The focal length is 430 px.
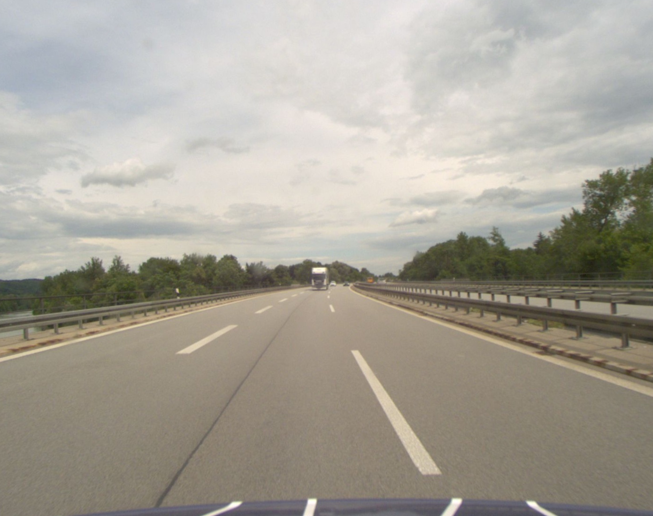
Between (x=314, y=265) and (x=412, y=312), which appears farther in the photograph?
(x=314, y=265)

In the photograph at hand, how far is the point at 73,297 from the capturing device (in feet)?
49.1

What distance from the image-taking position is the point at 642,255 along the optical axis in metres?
48.5

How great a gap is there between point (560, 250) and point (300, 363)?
78546 millimetres

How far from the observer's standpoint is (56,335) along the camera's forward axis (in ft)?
40.2

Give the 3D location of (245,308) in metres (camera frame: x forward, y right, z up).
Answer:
(25.05, -4.88, -3.09)

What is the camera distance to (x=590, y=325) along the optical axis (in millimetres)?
8141

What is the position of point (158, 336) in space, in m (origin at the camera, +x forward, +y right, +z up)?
(12.81, -5.19, -2.45)

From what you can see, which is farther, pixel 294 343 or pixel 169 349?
pixel 294 343

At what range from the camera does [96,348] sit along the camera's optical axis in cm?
1065

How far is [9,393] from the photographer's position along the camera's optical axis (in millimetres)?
6289

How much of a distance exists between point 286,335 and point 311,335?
83 cm

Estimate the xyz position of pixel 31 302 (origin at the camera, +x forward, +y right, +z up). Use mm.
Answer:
(12631, -9035, -1384)

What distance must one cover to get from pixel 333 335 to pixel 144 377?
5863mm

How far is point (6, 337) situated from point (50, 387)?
14.8 ft

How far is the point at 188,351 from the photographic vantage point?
10200 millimetres

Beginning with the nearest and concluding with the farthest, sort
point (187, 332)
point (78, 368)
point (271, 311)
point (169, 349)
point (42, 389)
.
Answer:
point (42, 389) < point (78, 368) < point (169, 349) < point (187, 332) < point (271, 311)

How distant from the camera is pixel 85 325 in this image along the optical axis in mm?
15418

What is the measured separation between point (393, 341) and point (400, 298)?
18.5m

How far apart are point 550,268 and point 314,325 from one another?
76.5 meters

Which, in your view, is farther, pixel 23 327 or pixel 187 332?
pixel 187 332

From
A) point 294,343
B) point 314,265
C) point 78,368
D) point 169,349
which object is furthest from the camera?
point 314,265

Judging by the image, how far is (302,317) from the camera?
19067mm
